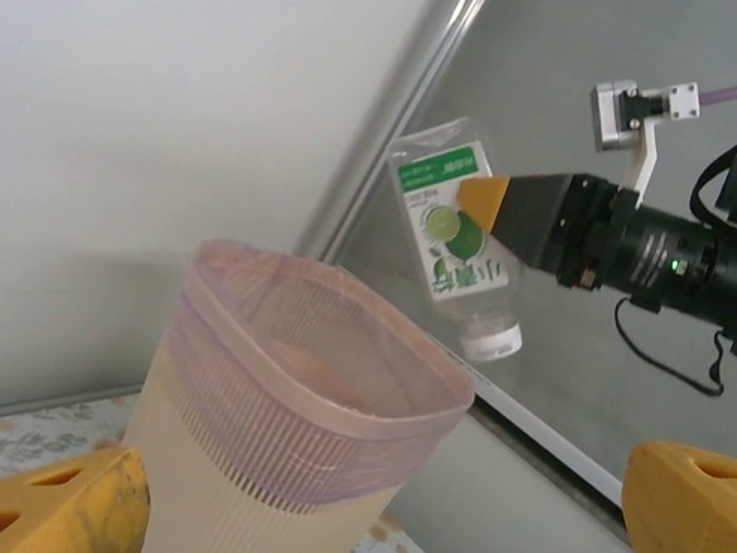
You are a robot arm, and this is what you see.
Prompt: depth from camera for the bin at x=274, y=420
Measure in centimeters.
Response: The depth is 41.4 centimeters.

Prompt: quick q: the surface at x=60, y=65 under 23 centimeters from the cam? Return a boolean.
Response: False

Prompt: What distance is the surface at x=523, y=465 from the camera at (centimeters)?
Response: That's 87.1 centimeters.

Prompt: How do the surface at x=239, y=117 and the surface at x=23, y=468 compare, which is closer to the camera?
Response: The surface at x=23, y=468, by the look of it.

Prompt: Measure how far the bin at x=274, y=420 and the surface at x=60, y=65 are from each other. Measure in centimeters.
Response: 38.2 centimeters or so.

Prompt: Give me the range from the camera to the surface at x=14, y=353. Measure in centimeters.
Response: Estimated at 67.2 centimeters.

Prompt: Looking at this photo, what's the depth of the surface at x=679, y=411 (centimeters)?
Response: It's 74.7 centimeters away.

